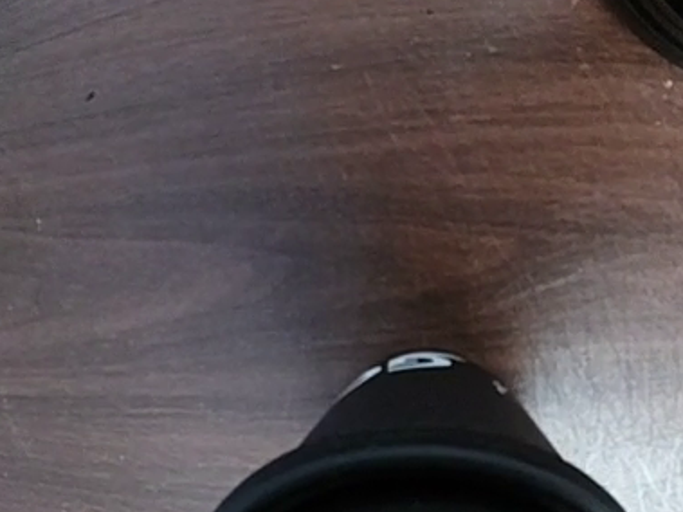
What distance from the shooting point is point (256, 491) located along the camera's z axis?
0.089 meters

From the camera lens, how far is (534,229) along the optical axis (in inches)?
7.16

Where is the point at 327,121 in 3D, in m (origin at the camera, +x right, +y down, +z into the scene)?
(-0.005, -0.043, 0.194)

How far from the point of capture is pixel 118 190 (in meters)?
0.213

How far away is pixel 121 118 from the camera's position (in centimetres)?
21.0

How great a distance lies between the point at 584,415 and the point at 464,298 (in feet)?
0.185

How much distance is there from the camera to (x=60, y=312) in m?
0.223

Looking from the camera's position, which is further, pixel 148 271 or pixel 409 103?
pixel 148 271

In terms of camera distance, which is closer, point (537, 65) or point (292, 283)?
point (537, 65)

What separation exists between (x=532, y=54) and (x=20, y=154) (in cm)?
19.3

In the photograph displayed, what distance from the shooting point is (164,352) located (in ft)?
0.701

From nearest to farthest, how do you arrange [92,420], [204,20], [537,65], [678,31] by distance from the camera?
[678,31], [537,65], [204,20], [92,420]

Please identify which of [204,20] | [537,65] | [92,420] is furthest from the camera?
[92,420]

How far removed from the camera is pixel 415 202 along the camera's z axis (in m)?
0.189

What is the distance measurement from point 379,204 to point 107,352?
117 mm

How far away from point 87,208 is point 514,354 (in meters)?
0.162

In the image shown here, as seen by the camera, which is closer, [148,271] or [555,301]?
[555,301]

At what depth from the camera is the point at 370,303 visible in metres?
0.195

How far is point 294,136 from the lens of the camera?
196 millimetres

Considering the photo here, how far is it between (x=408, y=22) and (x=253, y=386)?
132mm

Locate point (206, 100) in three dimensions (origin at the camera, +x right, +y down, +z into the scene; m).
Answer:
(-0.047, -0.054, 0.202)

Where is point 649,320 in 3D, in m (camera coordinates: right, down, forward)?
(0.098, 0.019, 0.176)

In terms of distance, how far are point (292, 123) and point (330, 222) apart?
3.5 cm
